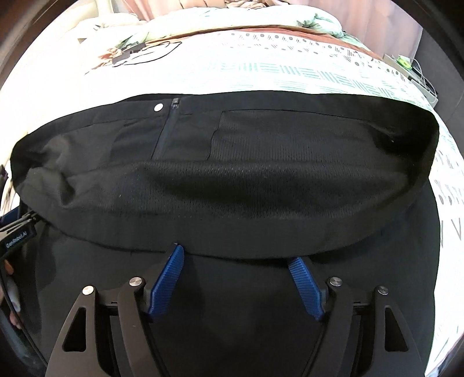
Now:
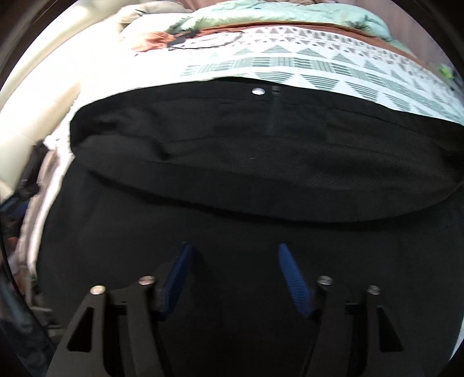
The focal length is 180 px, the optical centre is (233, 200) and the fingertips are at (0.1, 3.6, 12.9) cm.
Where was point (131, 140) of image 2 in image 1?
[51, 175]
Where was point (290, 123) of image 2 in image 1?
[180, 135]
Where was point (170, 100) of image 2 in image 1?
[86, 126]
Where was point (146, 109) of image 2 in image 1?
[68, 137]
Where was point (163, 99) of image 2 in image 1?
[81, 126]
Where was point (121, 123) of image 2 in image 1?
[53, 153]
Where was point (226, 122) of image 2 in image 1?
[124, 145]
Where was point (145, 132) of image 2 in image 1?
[64, 163]
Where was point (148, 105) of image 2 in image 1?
[69, 134]
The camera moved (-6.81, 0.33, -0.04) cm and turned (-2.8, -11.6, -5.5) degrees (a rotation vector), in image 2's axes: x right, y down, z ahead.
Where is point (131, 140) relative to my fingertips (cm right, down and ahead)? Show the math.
Same point in image 1: (51, 175)
Lens distortion: too large to triangulate
Depth ≈ 16.5 cm
Right of the camera ≈ -11.2 cm
Down from the camera ≈ -6.6 cm
Offset = (right, down, depth) − fingertips = (-11.2, -6.6, 16.5) − (0.1, 3.6, 12.9) = (-11.3, -10.2, 3.6) cm
Between the fingers? no
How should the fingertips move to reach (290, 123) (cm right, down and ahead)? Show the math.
Same point in image 1: (180, 135)
Lens distortion: too large to triangulate
Depth ≈ 16.2 cm
Right of the camera ≈ 5.7 cm
Down from the camera ≈ -7.7 cm
Offset = (right, down, depth) − fingertips = (5.7, -7.7, 16.2) − (0.1, 3.6, 12.9) = (5.6, -11.3, 3.3) cm
Between the fingers? no
